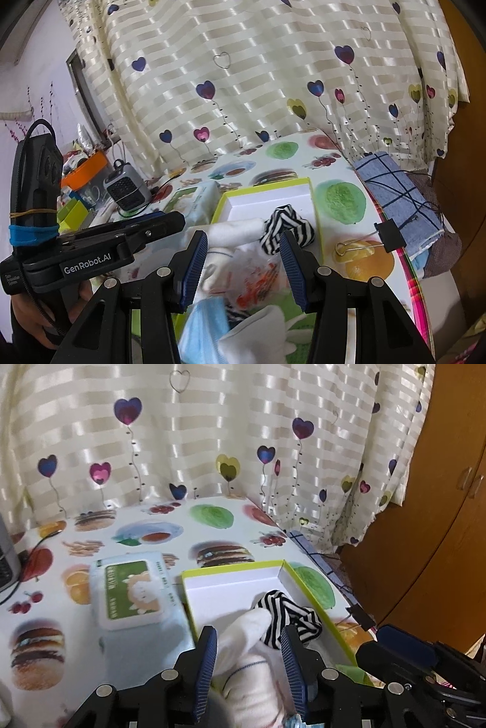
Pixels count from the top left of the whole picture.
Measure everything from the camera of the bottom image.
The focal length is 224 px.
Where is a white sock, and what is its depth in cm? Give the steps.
Position in the image: (248, 644)
Endpoints: (225, 629), (248, 651)
Size in pixels = √((248 − 225)² + (651 − 629)²) = 32 px
Real size ≈ 2.8 cm
Depth = focal length × real size / size in pixels = 224 × 2.8 / 32 = 19.6 cm
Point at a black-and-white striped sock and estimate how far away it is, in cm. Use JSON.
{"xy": [286, 614], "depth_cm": 25.0}
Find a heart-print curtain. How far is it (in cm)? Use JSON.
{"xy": [212, 419], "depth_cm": 40.6}
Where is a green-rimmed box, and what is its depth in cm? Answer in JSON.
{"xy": [234, 570], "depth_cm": 29.8}
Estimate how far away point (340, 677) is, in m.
0.074
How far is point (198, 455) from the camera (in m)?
0.458
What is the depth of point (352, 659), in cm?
22.0
